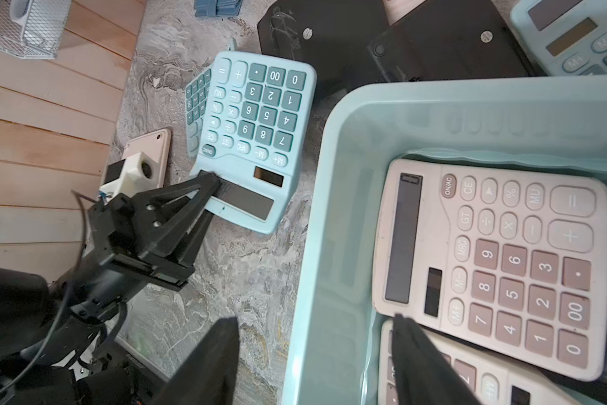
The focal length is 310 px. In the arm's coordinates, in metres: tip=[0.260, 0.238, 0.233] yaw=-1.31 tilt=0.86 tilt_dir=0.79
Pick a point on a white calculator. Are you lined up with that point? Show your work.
White calculator: pixel (495, 243)
Spot straight below the gripper: (429, 279)
Error right in the picture ≈ 0.047 m
Error up in the picture ≈ 0.026 m
Picture right, in the arm's axes = (cos(yaw), sin(yaw)) = (cos(-1.31), sin(-1.31)) = (0.258, -0.966)
Picture up, in the arm's axes = (-sin(yaw), cos(yaw)) = (0.966, 0.258)
Move = error right × picture right + error up × picture up = 0.047 × (0.258, -0.966) + 0.026 × (0.966, 0.258) = (0.037, -0.039) m
Target = tip + move = (0.260, 0.238) + (0.037, -0.039) = (0.297, 0.199) m
Distance to move = √(0.037² + (-0.039)²) = 0.054 m
Lined up (within 0.02 m)? 0.054 ≥ 0.02, so no
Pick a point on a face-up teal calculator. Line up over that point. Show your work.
Face-up teal calculator: pixel (260, 96)
Spot straight below the gripper: (429, 279)
Error right in the picture ≈ -0.135 m
Error up in the picture ≈ 0.151 m
Picture right, in the arm's axes = (cos(yaw), sin(yaw)) = (cos(-1.31), sin(-1.31)) = (0.258, -0.966)
Picture up, in the arm's axes = (-sin(yaw), cos(yaw)) = (0.966, 0.258)
Move = error right × picture right + error up × picture up = -0.135 × (0.258, -0.966) + 0.151 × (0.966, 0.258) = (0.111, 0.169) m
Target = tip + move = (0.260, 0.238) + (0.111, 0.169) = (0.371, 0.407) m
Distance to move = √(0.111² + 0.169²) = 0.202 m
Lined up before the move (within 0.02 m)? 0.202 ≥ 0.02, so no
